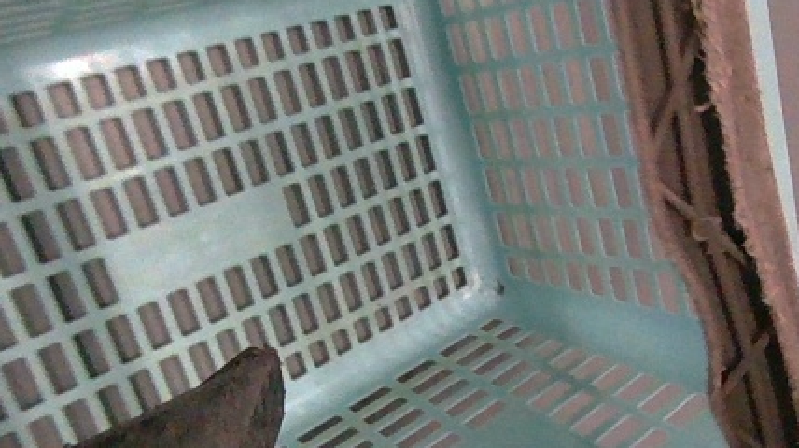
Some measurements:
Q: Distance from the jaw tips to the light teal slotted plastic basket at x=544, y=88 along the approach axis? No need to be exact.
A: 0.27 metres.
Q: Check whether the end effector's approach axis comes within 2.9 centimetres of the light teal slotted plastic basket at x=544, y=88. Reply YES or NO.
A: NO.
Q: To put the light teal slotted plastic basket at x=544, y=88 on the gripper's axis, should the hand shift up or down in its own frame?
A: Down.
